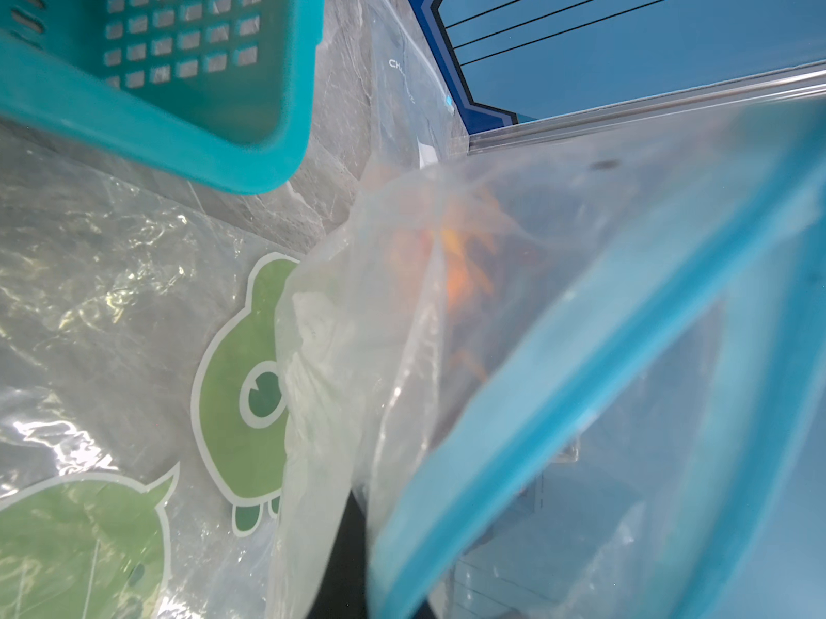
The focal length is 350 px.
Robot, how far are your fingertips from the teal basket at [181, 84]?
0.156 m

